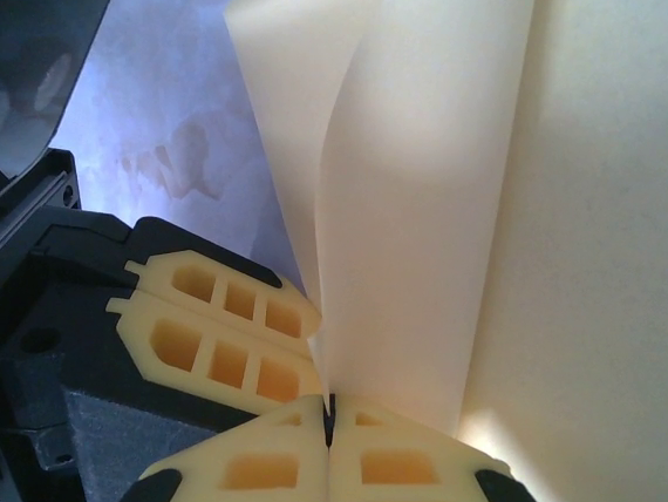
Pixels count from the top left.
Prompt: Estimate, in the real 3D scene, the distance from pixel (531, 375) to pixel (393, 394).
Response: 2.9cm

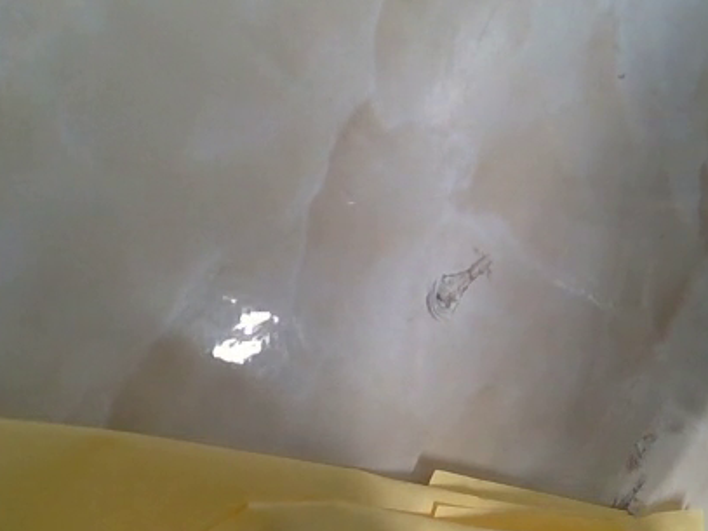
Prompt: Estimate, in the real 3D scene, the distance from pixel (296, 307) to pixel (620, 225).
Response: 7.1cm

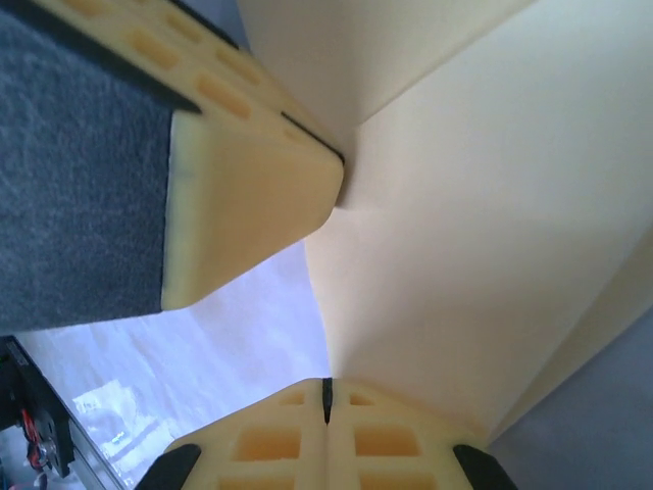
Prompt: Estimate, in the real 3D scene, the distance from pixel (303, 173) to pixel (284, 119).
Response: 1.1cm

